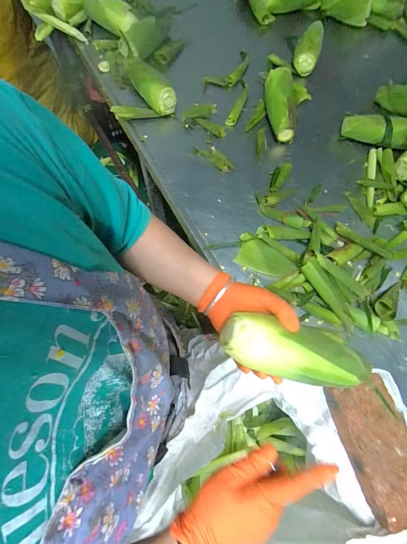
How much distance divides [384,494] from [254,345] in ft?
1.305

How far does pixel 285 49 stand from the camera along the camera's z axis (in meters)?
0.852

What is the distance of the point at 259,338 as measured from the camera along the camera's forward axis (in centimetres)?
33.8

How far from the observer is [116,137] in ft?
2.585

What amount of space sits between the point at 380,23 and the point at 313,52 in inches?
13.56

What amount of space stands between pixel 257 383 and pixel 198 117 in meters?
0.654

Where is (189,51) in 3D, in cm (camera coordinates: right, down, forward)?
(-5.0, -77.0, 97.7)

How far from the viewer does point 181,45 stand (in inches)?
36.89

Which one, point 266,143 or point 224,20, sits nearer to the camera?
point 266,143

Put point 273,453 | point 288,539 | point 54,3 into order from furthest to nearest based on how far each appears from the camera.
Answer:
point 54,3
point 288,539
point 273,453

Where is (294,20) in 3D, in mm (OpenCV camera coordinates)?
(303, -834, 927)

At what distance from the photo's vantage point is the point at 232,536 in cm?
28.8

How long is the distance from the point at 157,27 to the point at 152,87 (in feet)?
0.912

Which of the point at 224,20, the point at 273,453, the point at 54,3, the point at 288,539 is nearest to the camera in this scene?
the point at 273,453

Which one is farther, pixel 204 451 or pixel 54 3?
pixel 54 3

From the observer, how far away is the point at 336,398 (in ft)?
1.699

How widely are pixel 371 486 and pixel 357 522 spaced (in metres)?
0.089

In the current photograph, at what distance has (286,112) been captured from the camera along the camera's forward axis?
70.0 cm

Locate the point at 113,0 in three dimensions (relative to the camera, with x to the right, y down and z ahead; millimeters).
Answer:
(-281, -842, 865)

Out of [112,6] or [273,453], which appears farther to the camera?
[112,6]

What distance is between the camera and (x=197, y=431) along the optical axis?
1.713 ft

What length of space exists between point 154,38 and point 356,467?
122.8cm

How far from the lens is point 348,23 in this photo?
907mm
